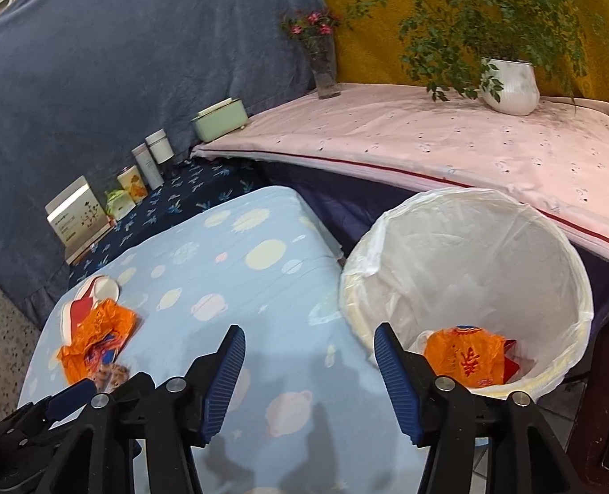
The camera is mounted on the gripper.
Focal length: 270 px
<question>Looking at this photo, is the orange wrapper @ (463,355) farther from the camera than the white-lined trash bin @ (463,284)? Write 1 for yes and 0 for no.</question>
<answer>0</answer>
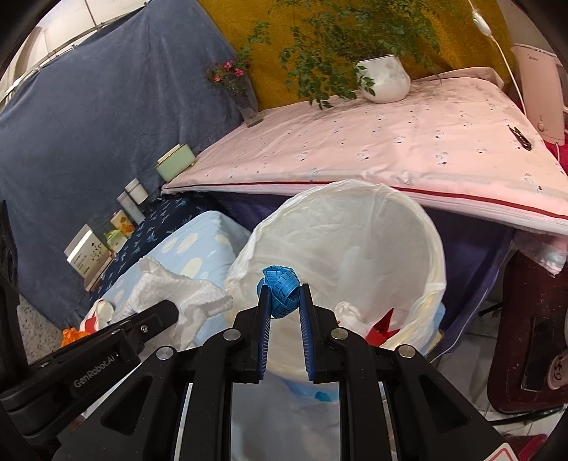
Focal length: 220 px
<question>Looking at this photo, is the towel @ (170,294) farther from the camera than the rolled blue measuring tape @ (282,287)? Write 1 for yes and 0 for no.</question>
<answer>1</answer>
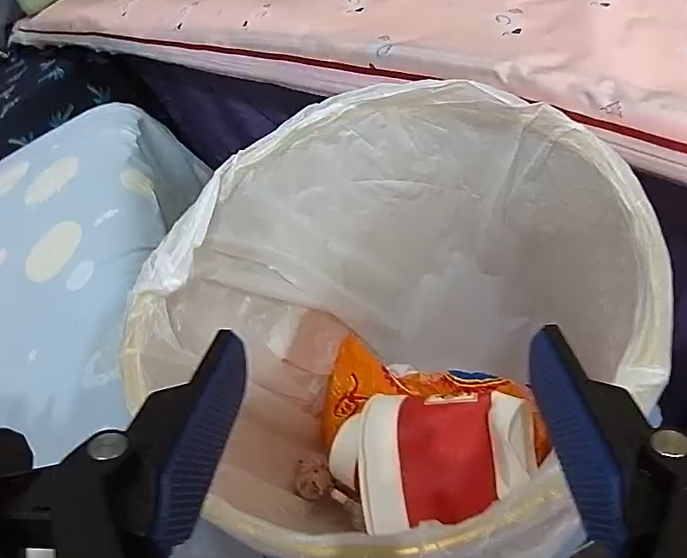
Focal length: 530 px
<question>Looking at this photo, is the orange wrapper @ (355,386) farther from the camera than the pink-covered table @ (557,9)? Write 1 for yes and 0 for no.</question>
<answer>1</answer>
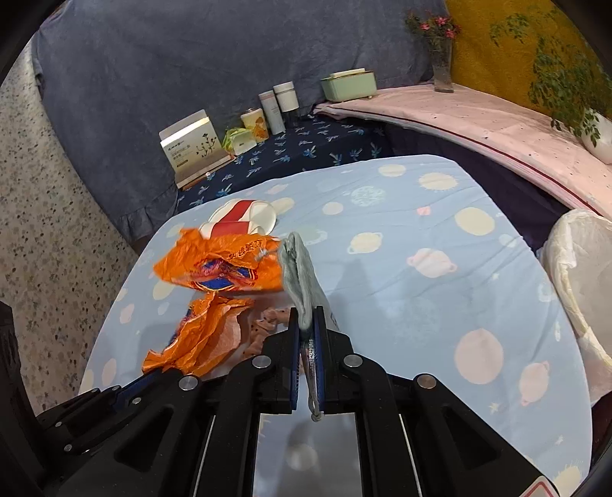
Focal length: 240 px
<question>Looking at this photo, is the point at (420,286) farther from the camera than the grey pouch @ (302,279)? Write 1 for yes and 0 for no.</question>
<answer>1</answer>
